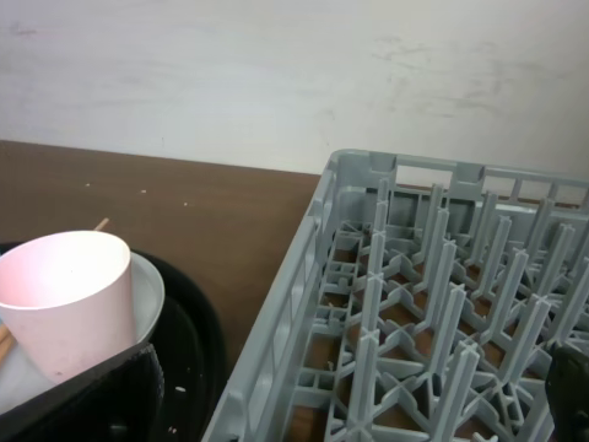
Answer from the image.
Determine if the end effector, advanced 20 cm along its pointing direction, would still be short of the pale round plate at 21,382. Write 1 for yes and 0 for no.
0
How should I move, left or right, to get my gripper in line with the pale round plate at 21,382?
Looks like left.
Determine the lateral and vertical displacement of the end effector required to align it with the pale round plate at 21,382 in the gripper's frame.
It's 22.0 cm to the left and 13.8 cm down.
